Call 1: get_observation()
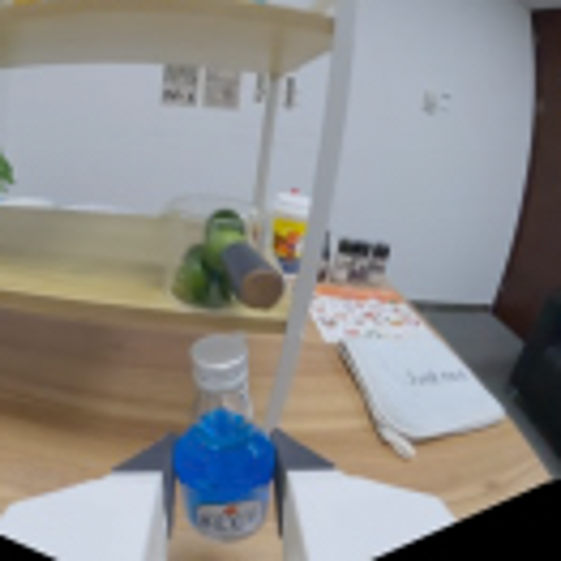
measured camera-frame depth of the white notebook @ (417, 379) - 0.43m.
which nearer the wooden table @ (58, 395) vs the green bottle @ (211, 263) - The green bottle.
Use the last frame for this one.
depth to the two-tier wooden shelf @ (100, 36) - 0.18m.
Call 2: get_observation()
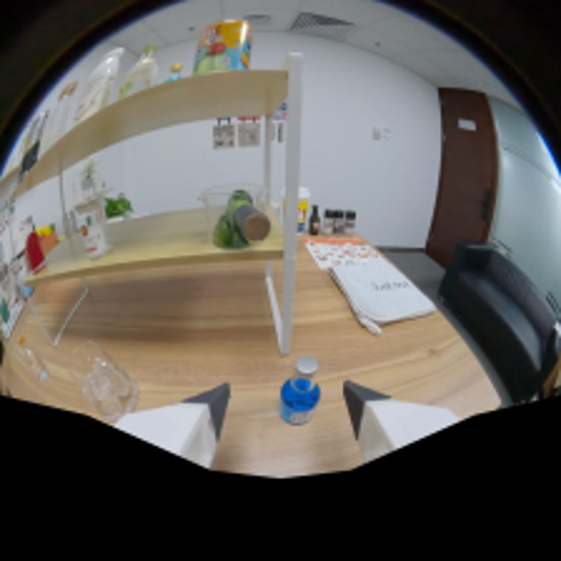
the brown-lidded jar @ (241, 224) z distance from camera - 0.14m.
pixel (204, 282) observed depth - 0.45m.
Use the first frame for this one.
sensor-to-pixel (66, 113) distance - 1.64m.
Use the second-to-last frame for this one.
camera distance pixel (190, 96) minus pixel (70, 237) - 1.48m.
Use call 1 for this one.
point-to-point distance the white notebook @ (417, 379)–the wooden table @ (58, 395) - 0.40m.
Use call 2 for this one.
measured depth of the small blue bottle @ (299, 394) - 0.18m.
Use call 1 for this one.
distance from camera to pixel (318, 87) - 1.87m.
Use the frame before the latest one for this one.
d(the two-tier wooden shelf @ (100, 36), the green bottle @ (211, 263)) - 0.17m.
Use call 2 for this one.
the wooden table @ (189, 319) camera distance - 0.35m.
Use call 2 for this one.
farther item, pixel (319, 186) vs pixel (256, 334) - Pixel (319, 186).
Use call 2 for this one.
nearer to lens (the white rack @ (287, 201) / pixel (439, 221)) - The white rack @ (287, 201).
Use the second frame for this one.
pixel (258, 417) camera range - 0.21m.
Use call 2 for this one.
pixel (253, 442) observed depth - 0.19m.
